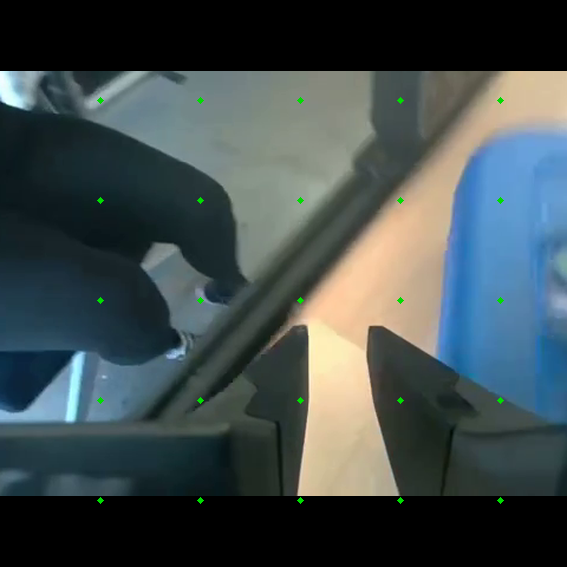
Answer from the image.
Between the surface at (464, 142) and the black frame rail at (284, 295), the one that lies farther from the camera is the surface at (464, 142).
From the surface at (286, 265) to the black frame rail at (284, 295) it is 1.5 centimeters.
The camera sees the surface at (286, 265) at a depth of 17.3 centimeters.
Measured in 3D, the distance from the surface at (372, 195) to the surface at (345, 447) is 11.7 centimeters.
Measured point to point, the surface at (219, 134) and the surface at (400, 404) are 137.5 centimeters apart.
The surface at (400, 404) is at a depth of 7.8 centimeters.
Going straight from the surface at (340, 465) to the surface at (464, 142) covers 17.6 centimeters.
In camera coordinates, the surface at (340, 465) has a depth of 13.0 centimeters.
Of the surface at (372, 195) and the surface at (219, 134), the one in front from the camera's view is the surface at (372, 195).
